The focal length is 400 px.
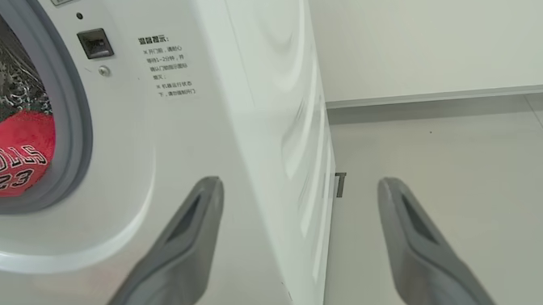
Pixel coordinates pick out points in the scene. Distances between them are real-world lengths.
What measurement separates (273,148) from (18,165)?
0.235 m

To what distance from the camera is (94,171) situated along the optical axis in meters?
0.381

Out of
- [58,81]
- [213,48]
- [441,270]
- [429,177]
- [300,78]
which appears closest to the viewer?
[441,270]

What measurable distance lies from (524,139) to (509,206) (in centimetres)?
23.3

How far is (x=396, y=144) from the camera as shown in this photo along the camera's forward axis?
0.950 metres

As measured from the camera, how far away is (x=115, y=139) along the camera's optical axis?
1.156 feet

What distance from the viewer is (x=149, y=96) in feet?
0.981

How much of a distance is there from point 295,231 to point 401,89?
0.609 meters

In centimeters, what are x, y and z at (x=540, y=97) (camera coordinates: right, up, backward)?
(66.9, 14.0, -98.0)

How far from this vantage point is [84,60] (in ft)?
1.034

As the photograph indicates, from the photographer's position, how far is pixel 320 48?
925 millimetres

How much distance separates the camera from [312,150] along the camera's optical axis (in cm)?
61.8

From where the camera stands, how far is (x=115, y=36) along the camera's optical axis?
0.297 meters

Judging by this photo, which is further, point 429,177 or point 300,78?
point 429,177

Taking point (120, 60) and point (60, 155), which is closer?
point (120, 60)

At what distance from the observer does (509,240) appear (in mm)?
644

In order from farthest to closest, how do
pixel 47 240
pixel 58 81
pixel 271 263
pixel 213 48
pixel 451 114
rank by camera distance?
pixel 451 114 > pixel 47 240 > pixel 271 263 > pixel 58 81 > pixel 213 48

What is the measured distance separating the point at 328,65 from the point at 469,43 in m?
0.307

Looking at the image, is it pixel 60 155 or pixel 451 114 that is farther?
pixel 451 114

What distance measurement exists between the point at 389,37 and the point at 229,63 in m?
0.675

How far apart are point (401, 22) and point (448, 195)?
1.255ft

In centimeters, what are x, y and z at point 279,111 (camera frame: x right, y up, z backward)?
(0.6, 4.4, -43.1)

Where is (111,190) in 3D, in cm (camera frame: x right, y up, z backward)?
(-15.9, -3.8, -39.0)
